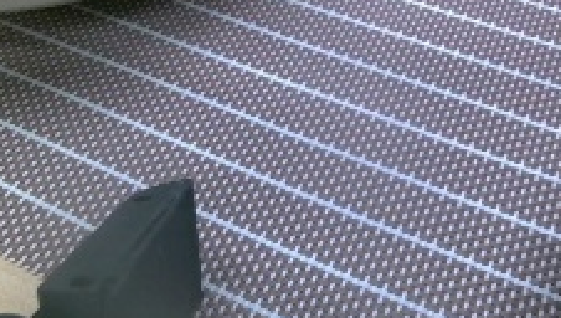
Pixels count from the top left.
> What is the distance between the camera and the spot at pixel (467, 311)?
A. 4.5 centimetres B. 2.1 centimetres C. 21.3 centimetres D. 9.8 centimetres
D
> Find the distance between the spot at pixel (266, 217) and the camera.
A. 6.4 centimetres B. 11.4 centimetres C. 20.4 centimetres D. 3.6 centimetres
B
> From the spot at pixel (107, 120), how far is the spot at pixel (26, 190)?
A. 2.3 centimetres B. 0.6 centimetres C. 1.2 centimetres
A
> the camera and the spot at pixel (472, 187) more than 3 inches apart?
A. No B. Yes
B
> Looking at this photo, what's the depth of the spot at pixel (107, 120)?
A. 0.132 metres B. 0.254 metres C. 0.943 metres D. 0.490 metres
A
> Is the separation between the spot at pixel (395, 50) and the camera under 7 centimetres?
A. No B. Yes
A
